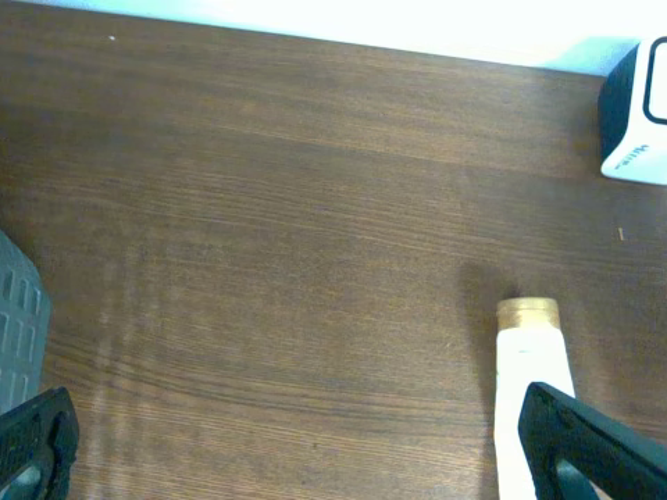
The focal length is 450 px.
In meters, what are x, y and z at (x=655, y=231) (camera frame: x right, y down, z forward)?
(0.327, -0.019, 0.480)

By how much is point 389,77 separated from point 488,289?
0.266 m

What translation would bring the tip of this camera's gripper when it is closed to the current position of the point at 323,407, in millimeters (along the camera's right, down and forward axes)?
(-2, 101, 290)

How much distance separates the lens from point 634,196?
49.4 cm

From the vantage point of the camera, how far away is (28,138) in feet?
1.494

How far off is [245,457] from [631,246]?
0.424m

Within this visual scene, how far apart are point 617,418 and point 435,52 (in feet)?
1.400

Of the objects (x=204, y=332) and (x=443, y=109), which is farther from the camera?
(x=443, y=109)

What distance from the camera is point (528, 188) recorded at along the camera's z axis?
19.15 inches

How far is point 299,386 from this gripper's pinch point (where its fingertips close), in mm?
307

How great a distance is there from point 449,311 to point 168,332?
0.845 feet

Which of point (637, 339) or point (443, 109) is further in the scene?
point (443, 109)

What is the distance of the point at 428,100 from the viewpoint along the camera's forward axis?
1.700ft

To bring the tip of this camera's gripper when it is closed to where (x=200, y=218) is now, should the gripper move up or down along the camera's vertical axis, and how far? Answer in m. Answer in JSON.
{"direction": "up", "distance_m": 0.065}

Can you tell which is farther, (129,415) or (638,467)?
(129,415)

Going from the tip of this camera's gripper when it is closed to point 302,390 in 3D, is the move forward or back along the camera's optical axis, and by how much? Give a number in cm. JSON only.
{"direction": "forward", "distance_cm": 29.3}

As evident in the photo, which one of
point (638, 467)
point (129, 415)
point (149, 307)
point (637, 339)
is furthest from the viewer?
point (637, 339)

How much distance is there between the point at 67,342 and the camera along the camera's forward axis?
0.383 metres

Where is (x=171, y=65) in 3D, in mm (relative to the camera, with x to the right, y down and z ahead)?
(-187, -212, 506)

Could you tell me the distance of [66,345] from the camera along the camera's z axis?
382 millimetres

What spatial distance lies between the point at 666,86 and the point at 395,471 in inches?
17.30

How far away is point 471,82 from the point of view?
1.750 feet

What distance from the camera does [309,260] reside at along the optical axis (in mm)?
434

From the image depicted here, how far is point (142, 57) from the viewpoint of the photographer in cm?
50.8

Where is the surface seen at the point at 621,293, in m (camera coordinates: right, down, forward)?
(0.276, 0.042, 0.451)

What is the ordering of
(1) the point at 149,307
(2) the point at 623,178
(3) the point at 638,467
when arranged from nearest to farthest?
(3) the point at 638,467 < (1) the point at 149,307 < (2) the point at 623,178

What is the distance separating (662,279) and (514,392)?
205 millimetres
